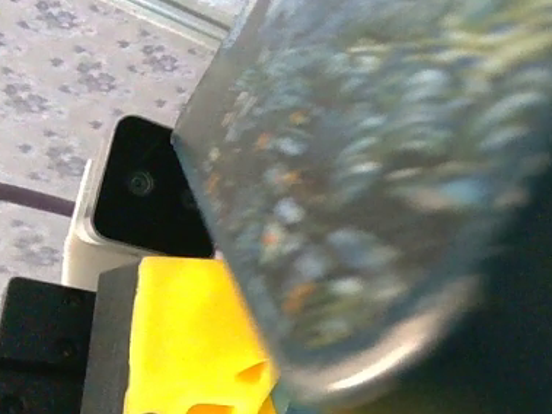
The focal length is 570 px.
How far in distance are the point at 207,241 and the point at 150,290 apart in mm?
79

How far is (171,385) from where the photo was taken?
0.10 meters

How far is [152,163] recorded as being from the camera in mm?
176

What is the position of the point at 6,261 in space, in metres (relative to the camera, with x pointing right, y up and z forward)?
(-0.305, -0.064, 0.690)

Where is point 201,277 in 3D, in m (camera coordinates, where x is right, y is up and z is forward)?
(-0.013, -0.013, 0.105)

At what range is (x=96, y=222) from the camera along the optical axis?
0.17 meters

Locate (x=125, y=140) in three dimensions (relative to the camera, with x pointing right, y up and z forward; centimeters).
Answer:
(-4.3, 1.9, 17.4)

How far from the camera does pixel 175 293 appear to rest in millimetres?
103

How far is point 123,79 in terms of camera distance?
76.6 centimetres

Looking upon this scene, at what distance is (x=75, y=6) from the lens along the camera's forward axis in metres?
0.76

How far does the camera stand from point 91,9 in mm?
766

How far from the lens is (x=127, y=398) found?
0.325ft

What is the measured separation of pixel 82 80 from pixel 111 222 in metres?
0.63

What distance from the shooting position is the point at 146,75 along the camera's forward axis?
2.547 feet

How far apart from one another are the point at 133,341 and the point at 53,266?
648mm

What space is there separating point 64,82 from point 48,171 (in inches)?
4.40

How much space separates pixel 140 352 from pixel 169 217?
0.08 meters

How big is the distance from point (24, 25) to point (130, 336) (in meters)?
0.73
